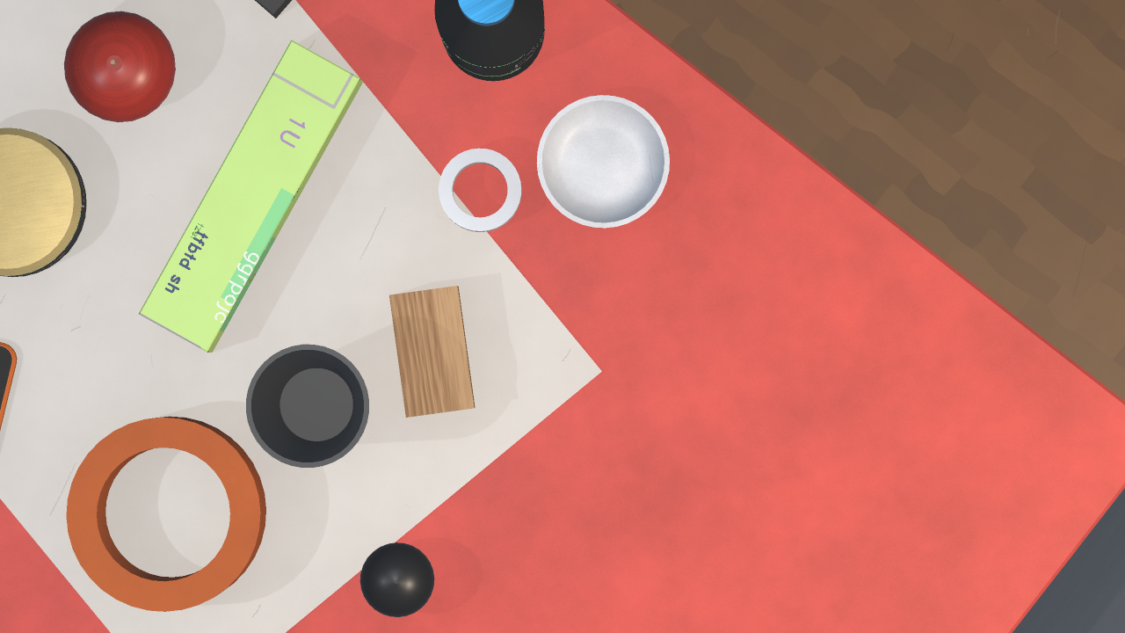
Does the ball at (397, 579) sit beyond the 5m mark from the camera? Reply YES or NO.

NO

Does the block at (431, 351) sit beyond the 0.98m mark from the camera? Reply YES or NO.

YES

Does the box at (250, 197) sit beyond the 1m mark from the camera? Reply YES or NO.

YES

